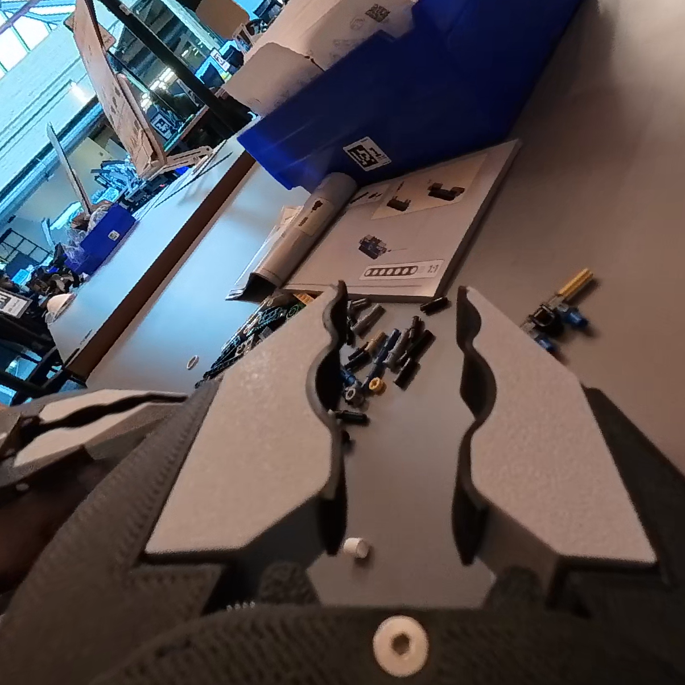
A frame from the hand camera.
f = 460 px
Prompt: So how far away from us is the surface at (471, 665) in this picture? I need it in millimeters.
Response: 48 mm.

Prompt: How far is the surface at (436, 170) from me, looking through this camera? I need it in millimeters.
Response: 339 mm.

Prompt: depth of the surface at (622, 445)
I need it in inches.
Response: 2.9 in.

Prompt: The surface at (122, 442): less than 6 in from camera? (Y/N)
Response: N.

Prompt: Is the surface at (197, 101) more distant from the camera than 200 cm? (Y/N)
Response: Y.

